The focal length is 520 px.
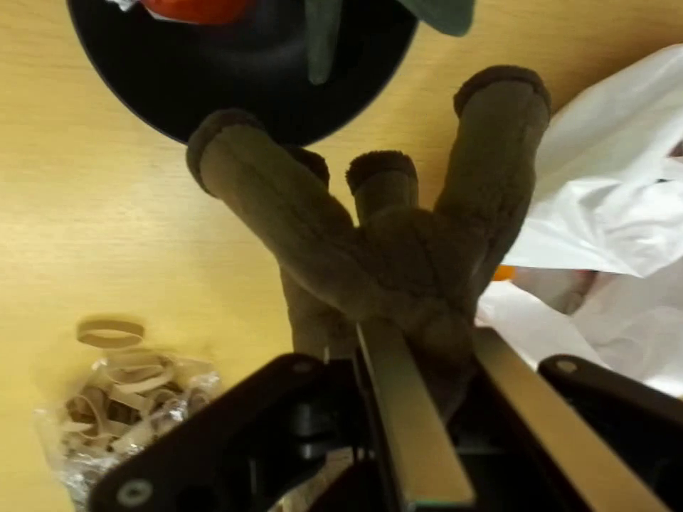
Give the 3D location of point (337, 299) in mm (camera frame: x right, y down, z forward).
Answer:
(-1, 11, 130)

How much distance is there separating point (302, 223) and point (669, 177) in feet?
0.845

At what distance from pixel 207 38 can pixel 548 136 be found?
227 mm

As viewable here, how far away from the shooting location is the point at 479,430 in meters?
0.117

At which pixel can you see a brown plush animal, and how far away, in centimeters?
(408, 263), 13.0 centimeters

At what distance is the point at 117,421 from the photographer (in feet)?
1.612

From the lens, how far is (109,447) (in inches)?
19.33

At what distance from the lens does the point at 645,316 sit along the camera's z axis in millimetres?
457

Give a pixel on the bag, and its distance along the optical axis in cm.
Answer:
[629, 178], 28.2 cm

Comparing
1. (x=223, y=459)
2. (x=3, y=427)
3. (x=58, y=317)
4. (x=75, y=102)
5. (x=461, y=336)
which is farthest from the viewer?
(x=3, y=427)

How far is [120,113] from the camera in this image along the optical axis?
33.5cm

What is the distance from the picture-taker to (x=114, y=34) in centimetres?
27.7

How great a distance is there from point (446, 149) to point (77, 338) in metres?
0.354

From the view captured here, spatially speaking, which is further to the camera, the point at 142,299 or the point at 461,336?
the point at 142,299

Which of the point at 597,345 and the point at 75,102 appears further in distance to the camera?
the point at 597,345

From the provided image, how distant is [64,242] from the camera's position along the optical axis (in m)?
0.388

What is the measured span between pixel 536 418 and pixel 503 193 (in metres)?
0.061

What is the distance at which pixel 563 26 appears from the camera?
358 mm

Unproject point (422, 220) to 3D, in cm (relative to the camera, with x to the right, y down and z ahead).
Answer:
(2.1, -0.9, 13.6)
